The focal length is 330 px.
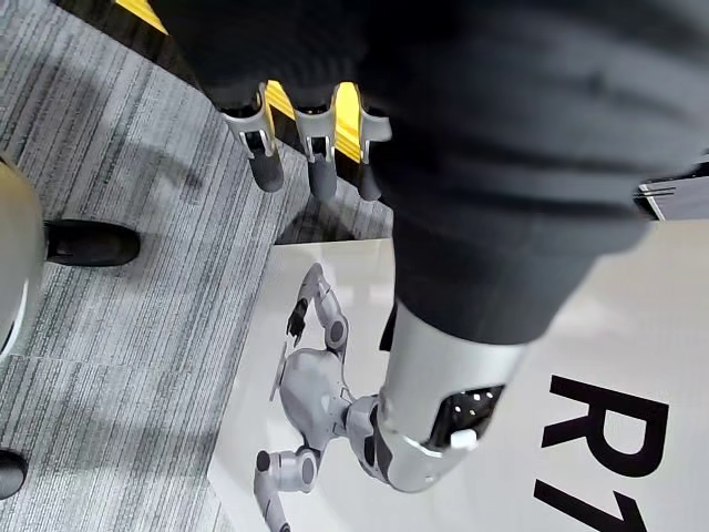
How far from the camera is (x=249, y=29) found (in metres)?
0.065

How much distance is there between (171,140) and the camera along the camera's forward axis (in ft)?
1.917

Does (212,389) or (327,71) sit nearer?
(327,71)

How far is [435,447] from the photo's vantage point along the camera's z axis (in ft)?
0.412

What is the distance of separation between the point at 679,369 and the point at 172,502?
0.738 meters

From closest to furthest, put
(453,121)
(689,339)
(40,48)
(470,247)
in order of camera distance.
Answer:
(453,121) → (470,247) → (689,339) → (40,48)

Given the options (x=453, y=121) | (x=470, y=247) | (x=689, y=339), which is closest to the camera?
(x=453, y=121)

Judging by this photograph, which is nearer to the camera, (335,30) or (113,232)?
(335,30)

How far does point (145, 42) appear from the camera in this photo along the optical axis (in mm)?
563

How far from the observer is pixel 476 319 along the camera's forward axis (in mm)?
88

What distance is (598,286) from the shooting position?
0.794 feet

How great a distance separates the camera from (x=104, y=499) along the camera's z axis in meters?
0.533

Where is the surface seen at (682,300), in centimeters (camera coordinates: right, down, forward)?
(19.7, 1.7, 20.7)

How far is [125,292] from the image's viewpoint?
0.544 m

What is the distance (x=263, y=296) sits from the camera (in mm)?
674

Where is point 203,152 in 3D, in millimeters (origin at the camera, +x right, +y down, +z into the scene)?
(-299, -225, 618)

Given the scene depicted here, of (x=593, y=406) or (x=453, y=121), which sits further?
(x=593, y=406)

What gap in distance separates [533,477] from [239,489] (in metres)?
0.519

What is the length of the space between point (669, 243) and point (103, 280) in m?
0.686

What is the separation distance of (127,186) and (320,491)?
54.6cm

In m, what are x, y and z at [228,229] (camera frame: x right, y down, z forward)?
(-0.264, -0.086, 0.646)

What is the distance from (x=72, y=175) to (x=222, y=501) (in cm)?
59.7

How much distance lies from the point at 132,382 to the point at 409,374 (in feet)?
1.996
